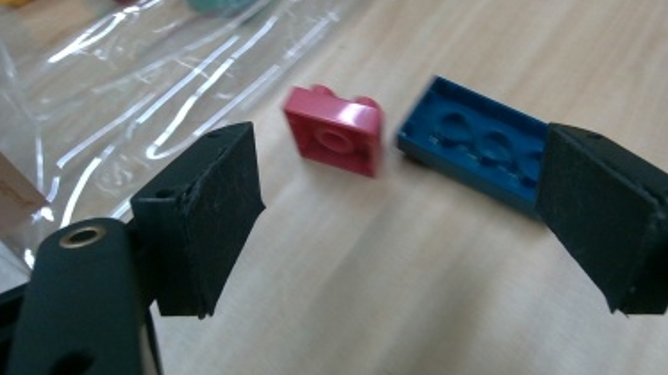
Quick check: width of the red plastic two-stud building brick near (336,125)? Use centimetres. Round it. 3 centimetres
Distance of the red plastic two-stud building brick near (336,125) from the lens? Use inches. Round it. 5 inches
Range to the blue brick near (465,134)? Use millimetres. 141 millimetres
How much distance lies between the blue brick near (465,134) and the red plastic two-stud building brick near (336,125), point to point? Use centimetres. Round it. 5 centimetres
